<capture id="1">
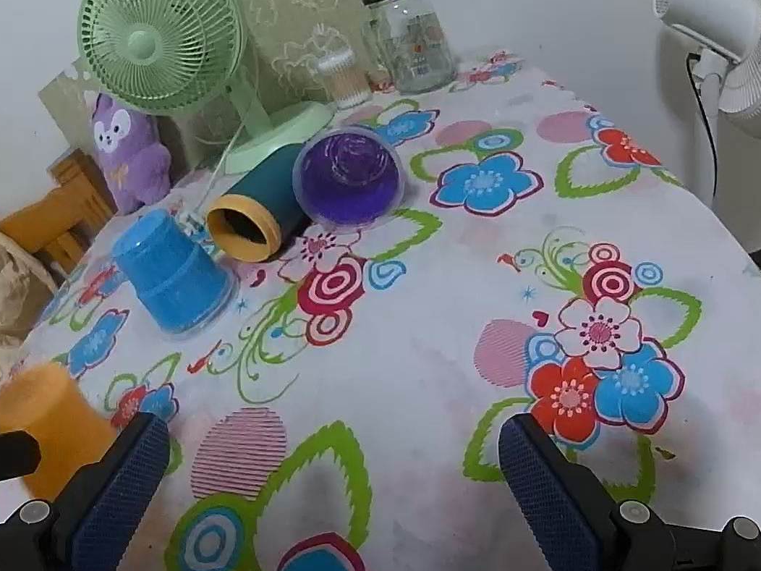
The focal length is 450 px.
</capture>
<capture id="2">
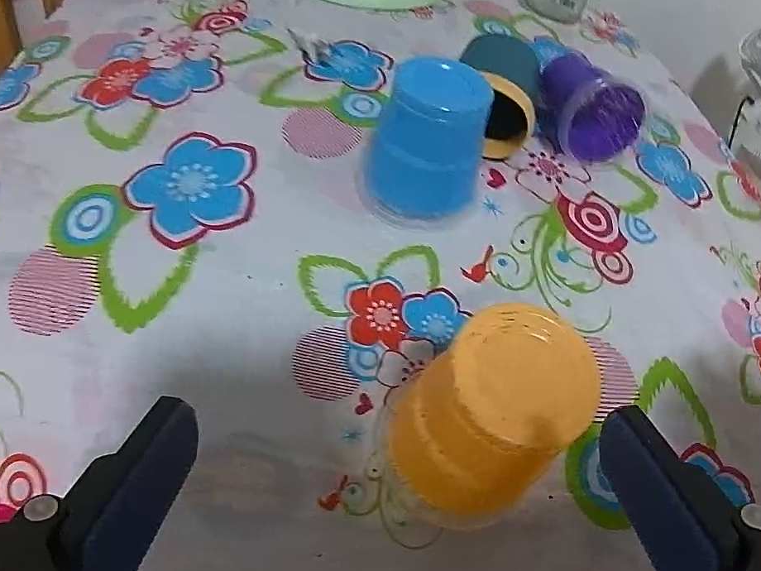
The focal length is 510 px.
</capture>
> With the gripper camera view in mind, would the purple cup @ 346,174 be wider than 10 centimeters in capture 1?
nope
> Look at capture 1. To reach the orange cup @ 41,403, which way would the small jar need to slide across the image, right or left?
left
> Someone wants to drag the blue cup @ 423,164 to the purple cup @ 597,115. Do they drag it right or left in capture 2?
right
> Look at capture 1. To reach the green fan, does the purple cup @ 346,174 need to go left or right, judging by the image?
left
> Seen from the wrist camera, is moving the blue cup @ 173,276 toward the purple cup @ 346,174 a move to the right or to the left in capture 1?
right
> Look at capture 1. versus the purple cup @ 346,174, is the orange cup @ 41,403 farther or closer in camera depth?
closer
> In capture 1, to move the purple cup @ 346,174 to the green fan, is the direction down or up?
up
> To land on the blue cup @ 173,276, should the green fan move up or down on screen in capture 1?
down
